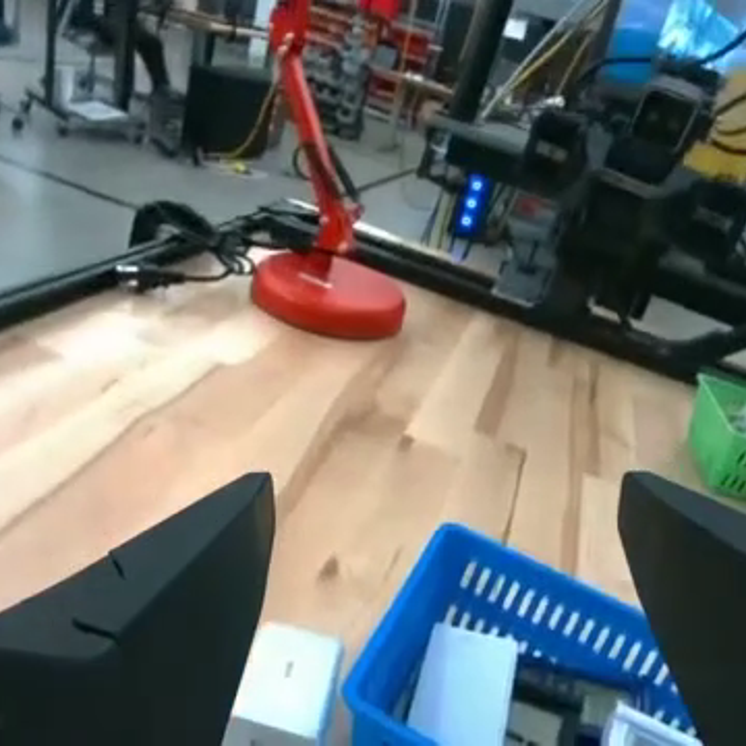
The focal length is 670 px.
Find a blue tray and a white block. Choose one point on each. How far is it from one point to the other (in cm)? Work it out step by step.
Blue tray: pixel (483, 589), depth ≈ 30.2 cm
White block: pixel (465, 680), depth ≈ 25.2 cm
Difference across the image ≈ 2.3 cm
Depth difference = 30.2 − 25.2 = 5.0 cm
Straight-line distance = √(difference across the image² + depth difference²) = √(2.3² + 5.0²) = 5.5 cm
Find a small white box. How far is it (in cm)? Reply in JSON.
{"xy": [291, 674], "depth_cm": 25.7}
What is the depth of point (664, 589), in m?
0.093
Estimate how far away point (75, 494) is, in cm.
34.2
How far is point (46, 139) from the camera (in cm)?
394.1
